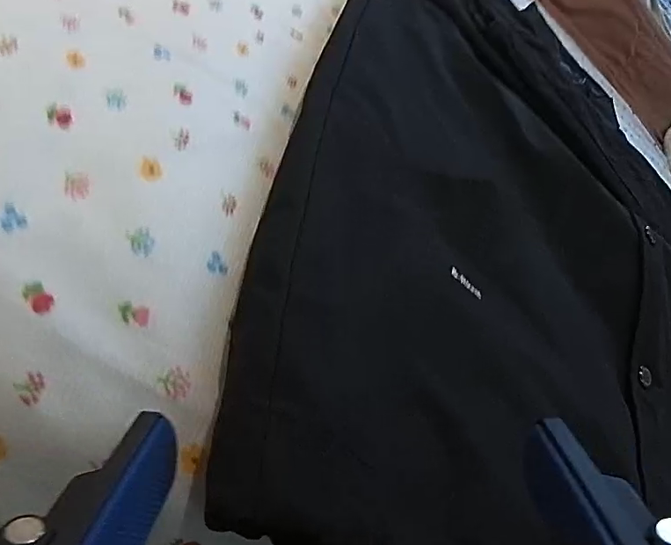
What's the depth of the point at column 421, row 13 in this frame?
Estimated at 31.0 cm.

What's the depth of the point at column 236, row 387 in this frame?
Estimated at 11.6 cm.

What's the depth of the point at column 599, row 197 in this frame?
Estimated at 31.3 cm.

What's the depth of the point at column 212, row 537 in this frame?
Estimated at 11.1 cm.

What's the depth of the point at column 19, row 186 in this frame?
Estimated at 10.9 cm.

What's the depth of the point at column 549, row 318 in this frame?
Estimated at 22.7 cm.

